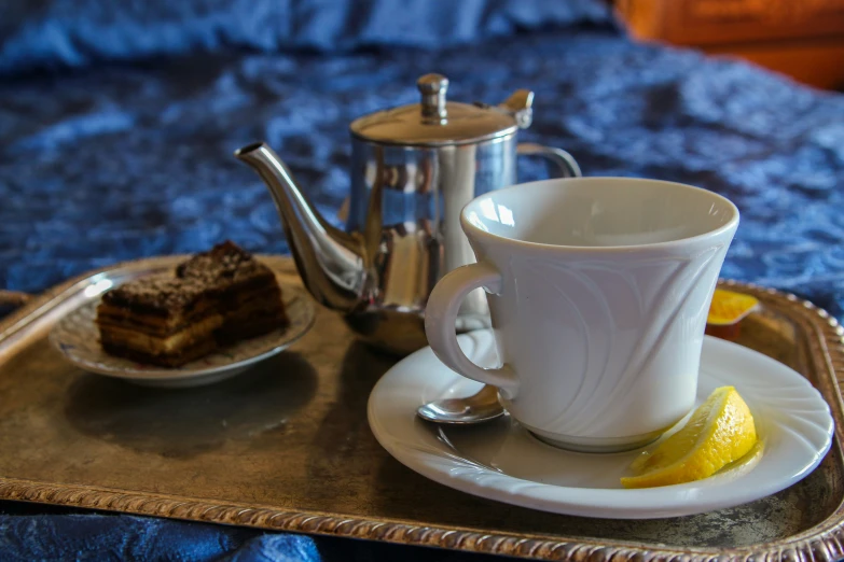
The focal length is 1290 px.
[INFO] farther target (the teapot lid seen at (441, 120), the lemon wedge on saucer seen at (699, 444)): The teapot lid
[INFO] the white teacup seen at (591, 303) grip opening: 9.9 cm
[INFO] farthest of the white saucer seen at (585, 473) and the silver teapot seen at (403, 210): The silver teapot
